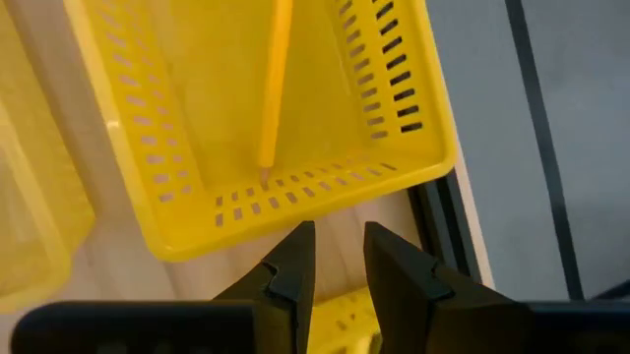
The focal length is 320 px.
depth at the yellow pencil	131 mm
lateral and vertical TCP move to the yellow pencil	Left by 24 mm, then up by 70 mm
